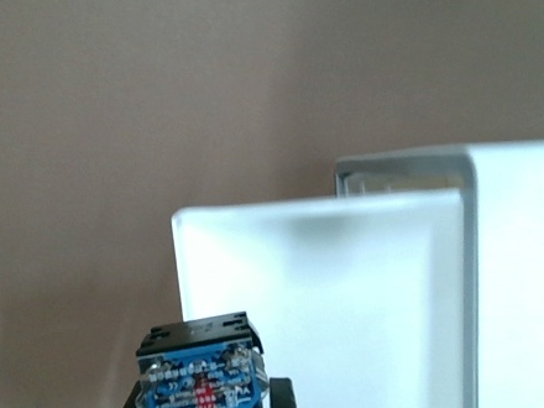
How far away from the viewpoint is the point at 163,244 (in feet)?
1.578

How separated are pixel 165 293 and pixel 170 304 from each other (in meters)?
0.013

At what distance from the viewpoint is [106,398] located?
1.607ft

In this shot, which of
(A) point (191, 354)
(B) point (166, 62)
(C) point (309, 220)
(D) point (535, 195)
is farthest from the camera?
(B) point (166, 62)

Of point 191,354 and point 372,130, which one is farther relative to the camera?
point 372,130

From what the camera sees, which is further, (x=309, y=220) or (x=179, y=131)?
(x=179, y=131)

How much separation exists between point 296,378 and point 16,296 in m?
0.335

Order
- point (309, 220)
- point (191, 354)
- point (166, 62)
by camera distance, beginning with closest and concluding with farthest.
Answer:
point (191, 354) < point (309, 220) < point (166, 62)

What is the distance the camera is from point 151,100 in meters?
0.469

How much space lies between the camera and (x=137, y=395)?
0.143 metres

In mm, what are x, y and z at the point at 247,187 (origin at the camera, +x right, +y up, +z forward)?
(-25, 16, 485)

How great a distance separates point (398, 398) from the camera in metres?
0.287

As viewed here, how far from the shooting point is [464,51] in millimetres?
495

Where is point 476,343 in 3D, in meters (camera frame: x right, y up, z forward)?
(0.093, -0.063, 0.219)

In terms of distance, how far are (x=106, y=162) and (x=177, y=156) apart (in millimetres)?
70

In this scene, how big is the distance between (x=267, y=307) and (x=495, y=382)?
12.0 centimetres

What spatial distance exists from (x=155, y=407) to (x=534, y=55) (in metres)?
0.519

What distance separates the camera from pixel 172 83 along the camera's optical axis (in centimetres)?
46.9

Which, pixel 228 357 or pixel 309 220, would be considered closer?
pixel 228 357

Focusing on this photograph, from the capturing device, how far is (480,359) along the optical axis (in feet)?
0.712

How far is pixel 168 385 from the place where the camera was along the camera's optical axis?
133 mm

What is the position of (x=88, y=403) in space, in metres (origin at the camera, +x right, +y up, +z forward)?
(-0.196, -0.214, 0.488)

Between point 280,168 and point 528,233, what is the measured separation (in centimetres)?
29.6
